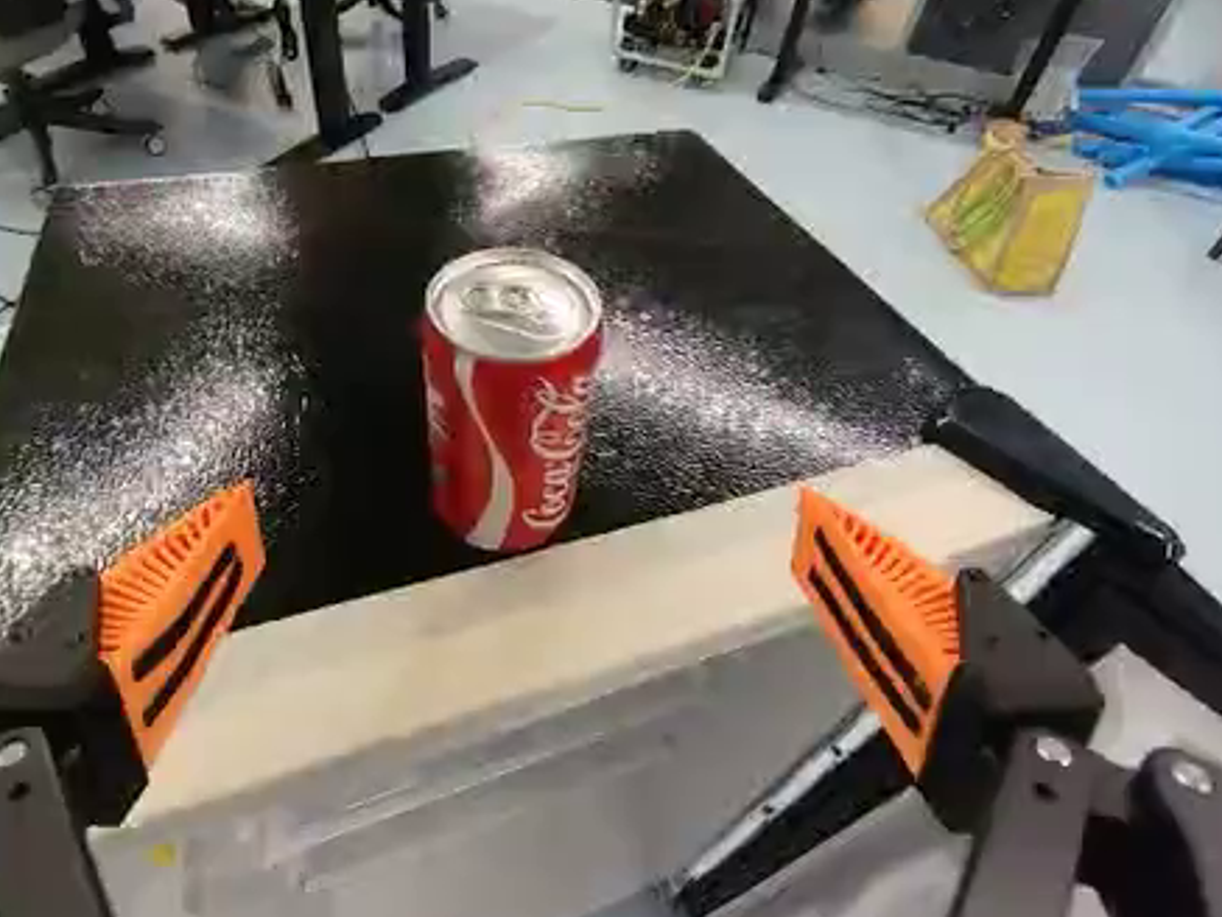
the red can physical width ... 52 millimetres
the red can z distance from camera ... 208 millimetres
